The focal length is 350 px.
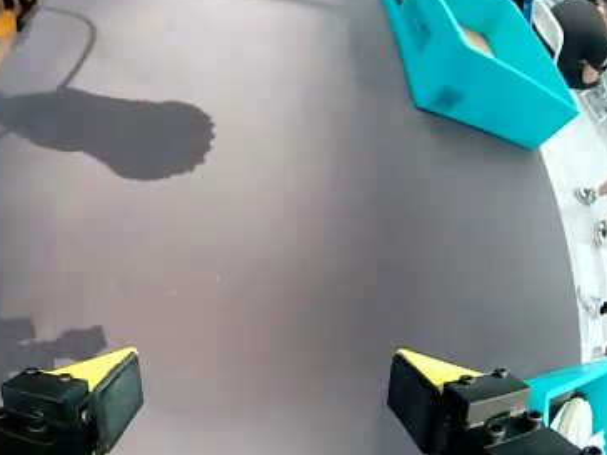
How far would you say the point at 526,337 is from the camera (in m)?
0.411

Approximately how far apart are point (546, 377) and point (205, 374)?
1.504 ft

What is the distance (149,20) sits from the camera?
0.429m

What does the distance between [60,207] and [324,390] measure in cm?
32.4

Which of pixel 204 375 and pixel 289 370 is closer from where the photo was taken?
pixel 204 375

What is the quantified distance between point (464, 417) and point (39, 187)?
403 mm

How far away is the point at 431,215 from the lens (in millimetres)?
430

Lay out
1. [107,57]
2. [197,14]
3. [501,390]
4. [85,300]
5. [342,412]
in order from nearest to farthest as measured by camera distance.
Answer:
[501,390] < [85,300] < [342,412] < [107,57] < [197,14]

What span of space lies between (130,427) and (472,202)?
498 mm

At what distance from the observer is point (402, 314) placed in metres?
0.367

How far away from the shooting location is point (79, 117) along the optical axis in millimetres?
341

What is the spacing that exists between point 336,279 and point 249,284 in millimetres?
90

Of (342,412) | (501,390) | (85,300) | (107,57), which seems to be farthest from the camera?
(107,57)

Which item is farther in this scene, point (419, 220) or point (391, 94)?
point (391, 94)

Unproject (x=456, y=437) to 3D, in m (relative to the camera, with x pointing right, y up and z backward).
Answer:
(0.037, -0.048, -0.066)

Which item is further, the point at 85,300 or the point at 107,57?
the point at 107,57

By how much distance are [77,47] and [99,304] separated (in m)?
0.370

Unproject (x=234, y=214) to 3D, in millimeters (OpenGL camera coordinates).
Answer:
(-70, 14, -353)

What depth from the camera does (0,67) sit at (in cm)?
32.9

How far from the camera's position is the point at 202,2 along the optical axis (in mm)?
476

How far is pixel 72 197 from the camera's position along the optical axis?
30.6 cm

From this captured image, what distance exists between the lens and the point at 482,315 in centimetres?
39.9

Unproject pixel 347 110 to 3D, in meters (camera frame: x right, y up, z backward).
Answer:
(0.062, 0.157, -0.456)
